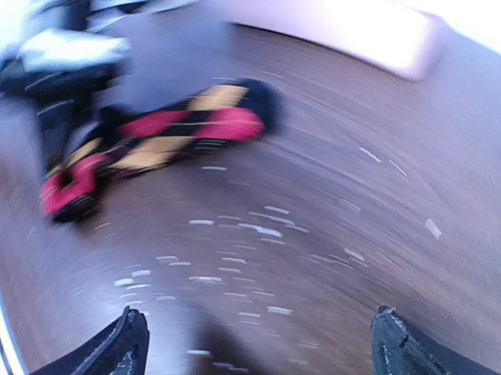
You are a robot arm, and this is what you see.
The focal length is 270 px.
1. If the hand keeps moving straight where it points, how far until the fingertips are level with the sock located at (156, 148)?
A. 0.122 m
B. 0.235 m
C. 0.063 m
A.
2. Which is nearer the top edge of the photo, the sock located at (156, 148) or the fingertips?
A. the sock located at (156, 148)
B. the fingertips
A.
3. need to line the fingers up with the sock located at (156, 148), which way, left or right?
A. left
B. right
A.
